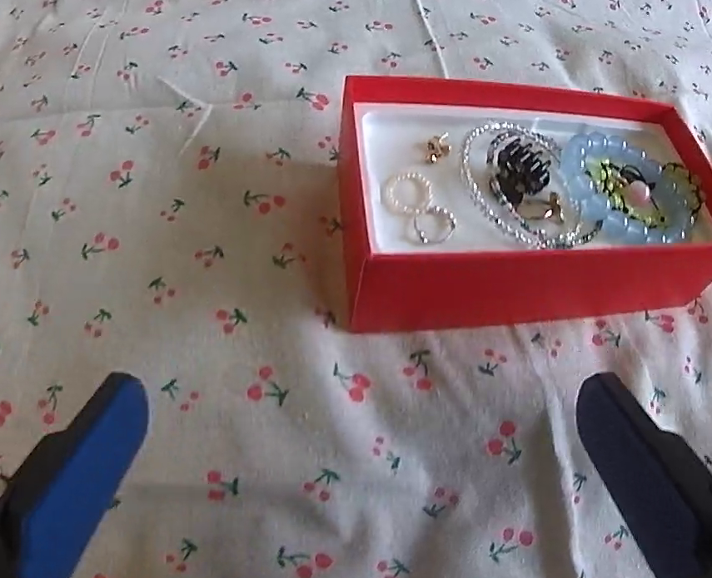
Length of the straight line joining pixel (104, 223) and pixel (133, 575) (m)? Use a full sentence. The direct distance between pixel (104, 223) and pixel (133, 575) works out to 0.153 m.
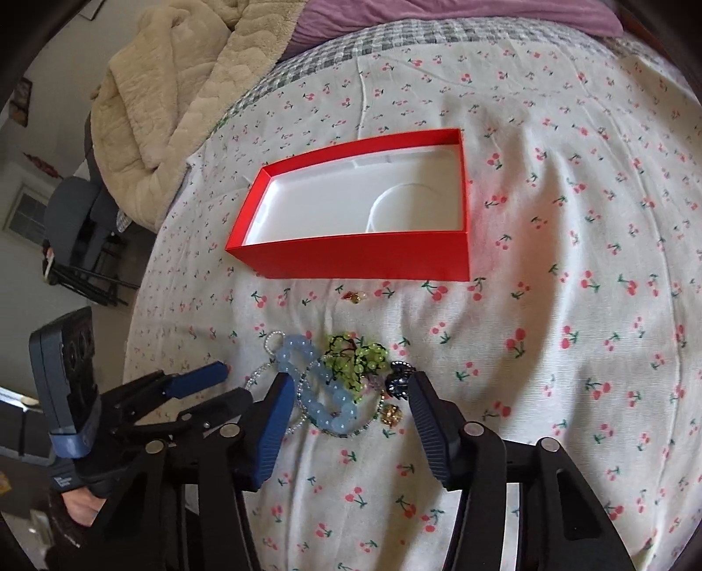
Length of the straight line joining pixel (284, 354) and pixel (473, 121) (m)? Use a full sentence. The direct distance between pixel (284, 354) and pixel (473, 121) works out to 0.272 m.
